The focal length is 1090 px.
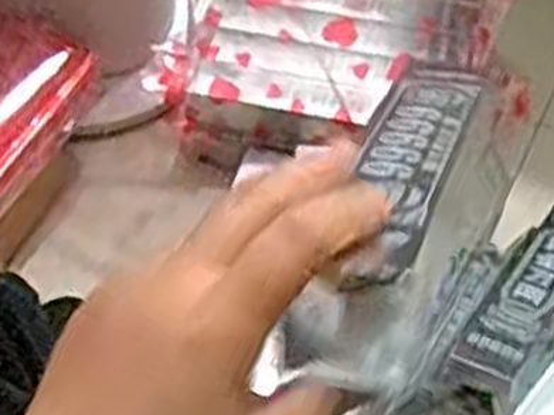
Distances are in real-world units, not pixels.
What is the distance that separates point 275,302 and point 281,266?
1.1 cm

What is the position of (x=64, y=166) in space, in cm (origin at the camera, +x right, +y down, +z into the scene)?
(-19.9, -3.8, 101.3)

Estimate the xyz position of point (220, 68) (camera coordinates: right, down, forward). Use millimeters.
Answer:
(-50, -123, 958)

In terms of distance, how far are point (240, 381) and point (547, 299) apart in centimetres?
46.3

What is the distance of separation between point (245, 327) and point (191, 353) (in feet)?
0.06

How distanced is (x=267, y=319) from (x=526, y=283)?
1.530 feet

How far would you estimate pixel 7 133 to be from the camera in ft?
2.96

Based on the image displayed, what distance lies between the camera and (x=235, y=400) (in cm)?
32.6

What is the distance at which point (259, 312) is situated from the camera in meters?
0.33

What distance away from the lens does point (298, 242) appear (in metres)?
0.33

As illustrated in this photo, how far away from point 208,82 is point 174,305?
661 mm

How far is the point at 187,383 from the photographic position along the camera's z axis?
1.053 feet

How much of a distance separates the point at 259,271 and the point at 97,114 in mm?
713

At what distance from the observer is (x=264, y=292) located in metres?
0.33

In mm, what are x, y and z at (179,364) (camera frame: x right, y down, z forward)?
(-29, 46, 321)

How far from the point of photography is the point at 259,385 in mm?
336

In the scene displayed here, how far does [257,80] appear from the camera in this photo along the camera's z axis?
0.95 m

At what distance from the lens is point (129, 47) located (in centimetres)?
101.6
